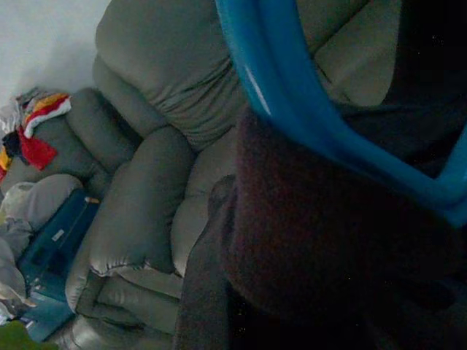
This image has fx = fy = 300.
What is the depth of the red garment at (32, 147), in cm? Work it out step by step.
Physical size ≈ 9.3 cm
Edges: (25, 158), (38, 139)
Size in the image = √((38 - 25)² + (158 - 139)²) = 23 px
Depth = focal length × physical size / size in the image = 300 × 9.3 / 23 = 121.3 cm
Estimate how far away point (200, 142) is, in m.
0.98
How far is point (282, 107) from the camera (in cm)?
6.1
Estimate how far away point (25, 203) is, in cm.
104.8
